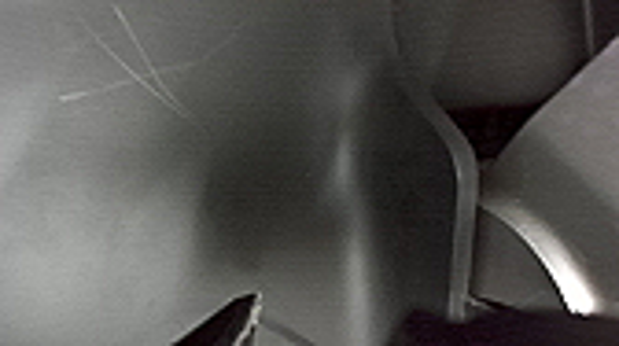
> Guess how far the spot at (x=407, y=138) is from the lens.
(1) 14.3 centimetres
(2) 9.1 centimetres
(1)
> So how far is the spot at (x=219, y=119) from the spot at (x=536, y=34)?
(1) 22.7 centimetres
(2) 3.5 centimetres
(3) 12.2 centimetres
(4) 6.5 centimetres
(1)
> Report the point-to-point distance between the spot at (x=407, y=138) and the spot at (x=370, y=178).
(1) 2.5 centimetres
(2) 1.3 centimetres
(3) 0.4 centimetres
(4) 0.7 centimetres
(1)
